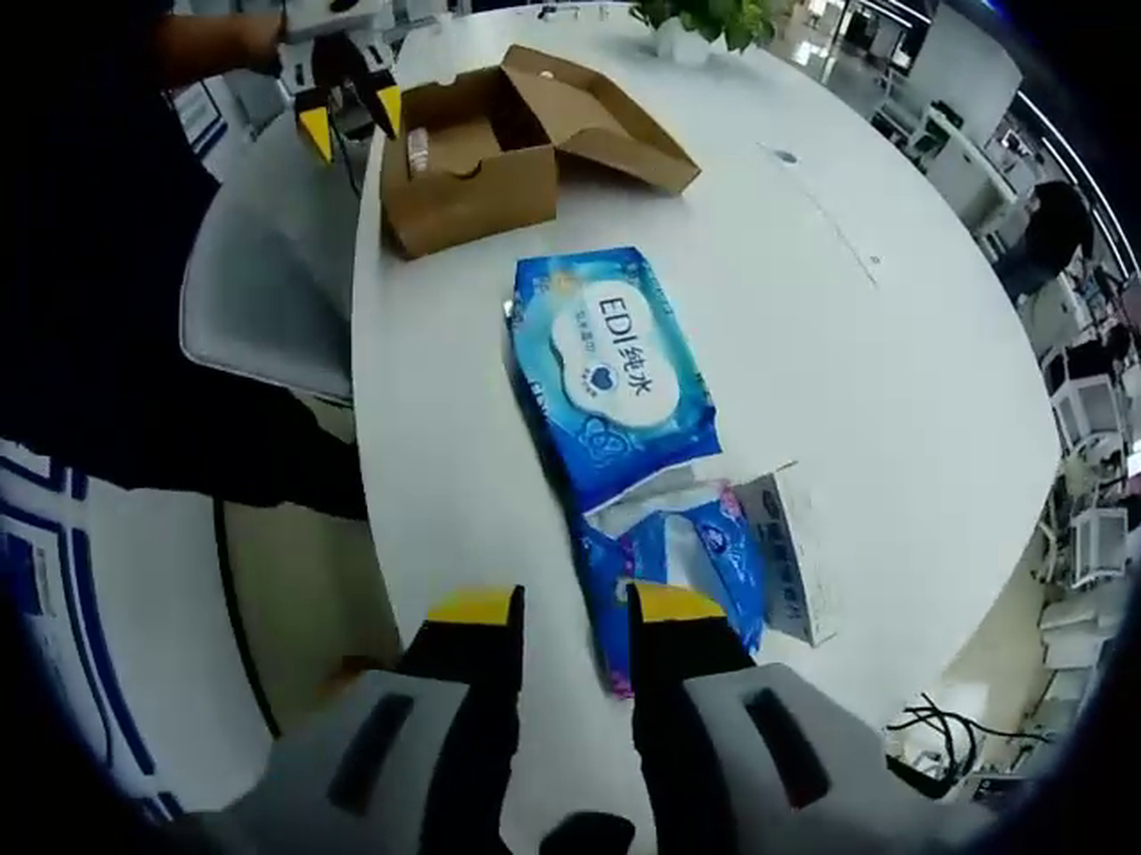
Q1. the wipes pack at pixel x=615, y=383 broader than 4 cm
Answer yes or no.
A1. yes

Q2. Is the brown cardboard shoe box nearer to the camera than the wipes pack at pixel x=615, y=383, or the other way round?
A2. wipes pack

